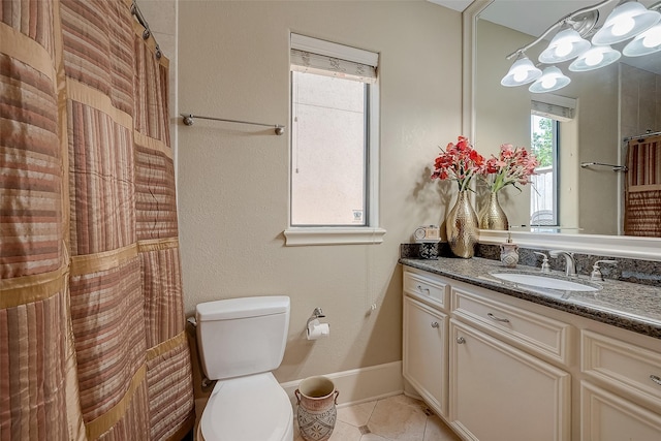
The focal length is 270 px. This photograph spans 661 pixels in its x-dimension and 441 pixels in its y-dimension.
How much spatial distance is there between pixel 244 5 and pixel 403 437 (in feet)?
8.13

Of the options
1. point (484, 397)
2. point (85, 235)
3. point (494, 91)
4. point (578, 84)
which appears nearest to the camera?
point (85, 235)

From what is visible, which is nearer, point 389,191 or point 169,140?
point 169,140

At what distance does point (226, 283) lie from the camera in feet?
4.85

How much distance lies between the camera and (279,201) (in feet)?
5.15

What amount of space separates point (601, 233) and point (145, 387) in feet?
6.66

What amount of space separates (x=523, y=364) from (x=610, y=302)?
14.1 inches

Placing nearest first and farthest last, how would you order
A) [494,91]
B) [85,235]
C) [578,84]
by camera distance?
[85,235] < [578,84] < [494,91]

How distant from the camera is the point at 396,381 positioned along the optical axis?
1.82 metres

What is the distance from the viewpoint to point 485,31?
192 centimetres

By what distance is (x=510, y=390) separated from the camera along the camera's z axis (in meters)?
1.06

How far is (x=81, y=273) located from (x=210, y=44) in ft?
4.22

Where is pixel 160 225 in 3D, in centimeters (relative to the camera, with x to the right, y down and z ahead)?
(-73, 2, 118)

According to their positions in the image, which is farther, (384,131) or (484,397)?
(384,131)

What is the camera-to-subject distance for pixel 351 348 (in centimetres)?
174

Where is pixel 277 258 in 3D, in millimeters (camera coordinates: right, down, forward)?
(-306, 220, 1575)

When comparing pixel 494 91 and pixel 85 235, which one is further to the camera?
pixel 494 91

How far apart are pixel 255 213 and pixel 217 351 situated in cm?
71

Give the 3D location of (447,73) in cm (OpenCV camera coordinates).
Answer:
(84, -105, 196)

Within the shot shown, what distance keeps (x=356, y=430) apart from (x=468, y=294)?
3.22 ft

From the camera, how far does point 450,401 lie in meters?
1.36

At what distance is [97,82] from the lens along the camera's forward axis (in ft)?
2.52

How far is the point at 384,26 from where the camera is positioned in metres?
1.79
